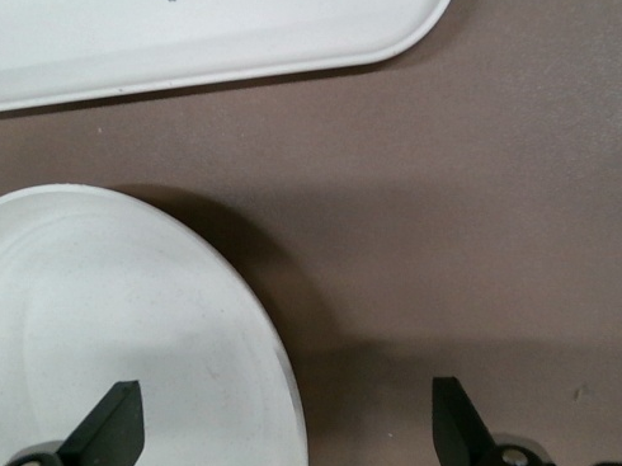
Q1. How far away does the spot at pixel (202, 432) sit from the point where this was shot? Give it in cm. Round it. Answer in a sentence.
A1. It's roughly 22 cm from the lens.

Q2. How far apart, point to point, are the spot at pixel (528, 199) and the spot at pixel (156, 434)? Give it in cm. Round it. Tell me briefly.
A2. 18 cm

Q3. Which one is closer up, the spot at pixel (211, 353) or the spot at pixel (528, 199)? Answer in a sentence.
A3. The spot at pixel (528, 199) is closer to the camera.

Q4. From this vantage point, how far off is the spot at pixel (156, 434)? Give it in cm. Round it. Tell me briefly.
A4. Looks like 22 cm.

